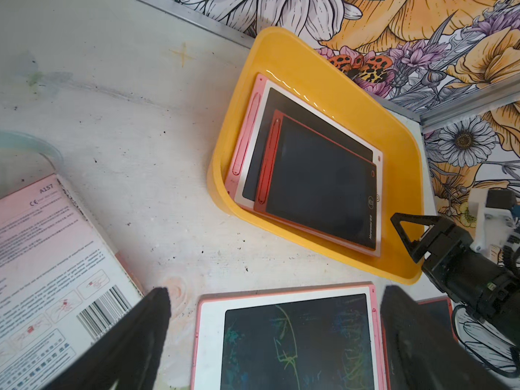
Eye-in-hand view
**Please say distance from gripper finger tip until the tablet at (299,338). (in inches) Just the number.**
10.5

